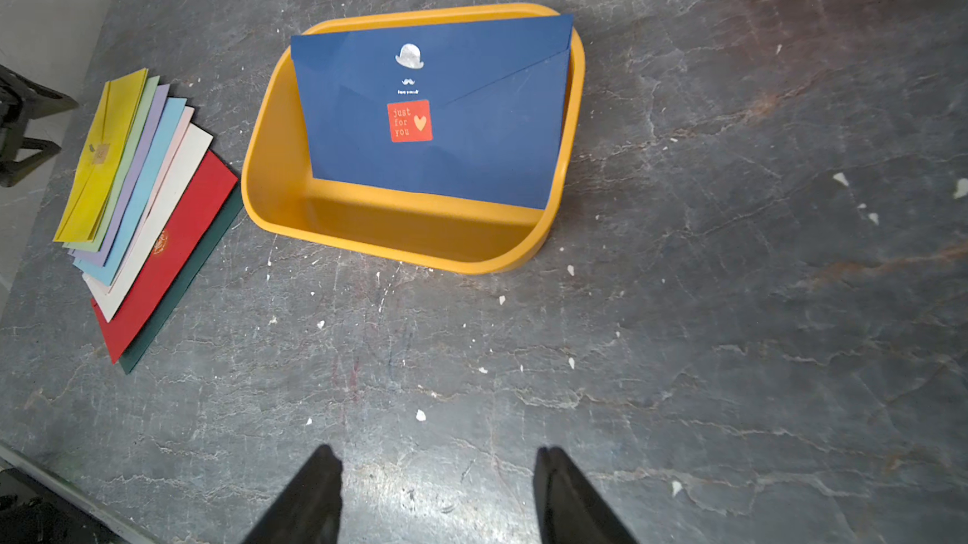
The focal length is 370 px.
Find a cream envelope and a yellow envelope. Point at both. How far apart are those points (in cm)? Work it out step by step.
Cream envelope: at (197, 140), depth ≈ 42.8 cm
Yellow envelope: at (108, 135), depth ≈ 49.5 cm
Offset across the image ≈ 16.4 cm
Depth offset = 49.5 − 42.8 = 6.7 cm
Distance = √(offset across the image² + depth offset²) = √(16.4² + 6.7²) = 17.7 cm
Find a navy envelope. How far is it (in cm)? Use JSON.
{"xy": [487, 70], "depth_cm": 22.8}
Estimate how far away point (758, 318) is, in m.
0.21
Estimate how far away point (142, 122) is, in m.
0.47
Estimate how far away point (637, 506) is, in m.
0.21
